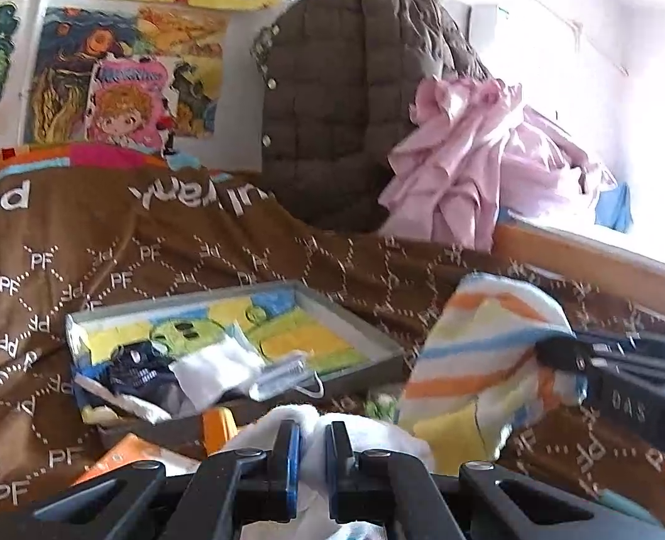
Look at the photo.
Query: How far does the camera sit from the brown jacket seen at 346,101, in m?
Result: 0.977 m
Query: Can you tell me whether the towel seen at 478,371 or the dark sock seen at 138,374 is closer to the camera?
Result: the towel
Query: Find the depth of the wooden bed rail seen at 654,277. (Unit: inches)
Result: 21.3 in
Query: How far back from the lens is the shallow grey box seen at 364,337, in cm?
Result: 60.7 cm
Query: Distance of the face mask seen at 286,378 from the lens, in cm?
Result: 45.0 cm
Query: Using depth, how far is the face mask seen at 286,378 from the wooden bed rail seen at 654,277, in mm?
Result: 511 mm
